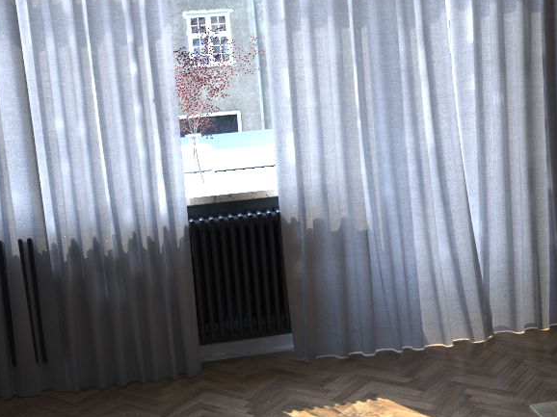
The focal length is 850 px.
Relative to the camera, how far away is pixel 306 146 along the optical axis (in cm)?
397

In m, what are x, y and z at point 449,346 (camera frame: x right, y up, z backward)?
(0.84, -0.68, -4.21)

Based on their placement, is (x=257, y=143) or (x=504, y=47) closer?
(x=504, y=47)

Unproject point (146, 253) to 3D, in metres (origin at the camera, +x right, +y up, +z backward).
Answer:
(-0.61, -0.21, -3.94)

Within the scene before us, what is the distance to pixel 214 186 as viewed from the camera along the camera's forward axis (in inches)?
164

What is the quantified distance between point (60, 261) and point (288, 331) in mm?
1202

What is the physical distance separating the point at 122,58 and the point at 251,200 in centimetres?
94

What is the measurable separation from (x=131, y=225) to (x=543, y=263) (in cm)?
204

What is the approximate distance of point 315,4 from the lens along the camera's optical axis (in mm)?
3863

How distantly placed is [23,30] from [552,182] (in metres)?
2.59

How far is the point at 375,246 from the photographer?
13.6 feet

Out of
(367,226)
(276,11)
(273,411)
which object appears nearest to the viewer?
(273,411)

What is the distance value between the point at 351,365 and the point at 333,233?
0.63 meters

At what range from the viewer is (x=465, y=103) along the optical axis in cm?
409

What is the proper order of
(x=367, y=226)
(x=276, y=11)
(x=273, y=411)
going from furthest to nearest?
1. (x=367, y=226)
2. (x=276, y=11)
3. (x=273, y=411)

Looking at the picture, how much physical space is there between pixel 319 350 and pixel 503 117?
1.45 m

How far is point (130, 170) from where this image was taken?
152 inches

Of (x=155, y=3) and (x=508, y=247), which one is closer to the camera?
(x=155, y=3)

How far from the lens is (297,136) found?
3952 millimetres

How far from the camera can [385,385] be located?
3.80 meters

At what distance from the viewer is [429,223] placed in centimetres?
409

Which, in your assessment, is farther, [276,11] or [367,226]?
[367,226]

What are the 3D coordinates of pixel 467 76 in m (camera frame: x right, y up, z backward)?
(0.91, 0.63, -4.07)
